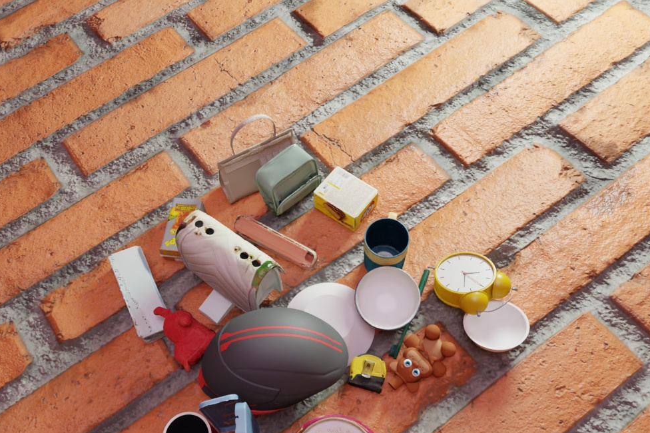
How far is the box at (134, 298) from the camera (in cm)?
120.6
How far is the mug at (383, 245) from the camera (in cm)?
116.5
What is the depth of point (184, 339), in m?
1.079
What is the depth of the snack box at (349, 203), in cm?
124.6
